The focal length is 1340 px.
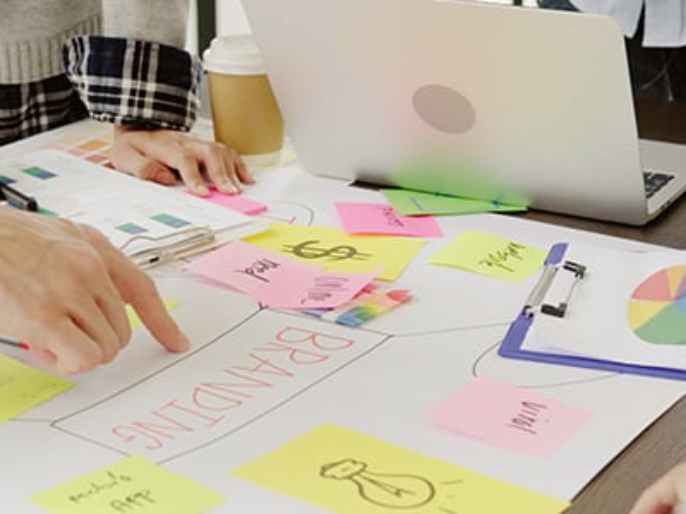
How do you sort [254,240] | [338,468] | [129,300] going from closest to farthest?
1. [338,468]
2. [129,300]
3. [254,240]

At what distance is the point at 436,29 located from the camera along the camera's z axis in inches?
47.4

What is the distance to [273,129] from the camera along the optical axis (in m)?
1.42

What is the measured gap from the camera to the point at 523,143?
1248 mm

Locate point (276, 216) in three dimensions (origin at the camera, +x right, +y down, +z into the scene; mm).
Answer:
(-62, -38, 1261)

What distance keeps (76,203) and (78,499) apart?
57 cm

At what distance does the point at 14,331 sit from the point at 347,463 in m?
0.24

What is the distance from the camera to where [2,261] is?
2.84ft

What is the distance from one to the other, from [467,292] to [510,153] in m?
0.23

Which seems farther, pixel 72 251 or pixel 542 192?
pixel 542 192

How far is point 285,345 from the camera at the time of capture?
3.17 feet

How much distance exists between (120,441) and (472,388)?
238 mm

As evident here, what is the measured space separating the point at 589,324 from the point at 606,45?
0.84ft

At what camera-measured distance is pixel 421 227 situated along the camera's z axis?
1230 mm

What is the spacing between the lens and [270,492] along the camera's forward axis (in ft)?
2.48

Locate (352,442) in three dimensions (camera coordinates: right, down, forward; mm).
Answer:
(5, 113, 817)

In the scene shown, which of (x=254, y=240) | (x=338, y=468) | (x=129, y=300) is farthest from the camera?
(x=254, y=240)

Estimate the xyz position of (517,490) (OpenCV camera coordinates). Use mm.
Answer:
(97, 132, 770)

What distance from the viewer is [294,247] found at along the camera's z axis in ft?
3.84

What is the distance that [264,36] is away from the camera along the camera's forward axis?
129 cm

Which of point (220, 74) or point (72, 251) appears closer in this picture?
point (72, 251)

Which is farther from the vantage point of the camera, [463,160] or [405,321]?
[463,160]

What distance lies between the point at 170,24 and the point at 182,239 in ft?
1.47
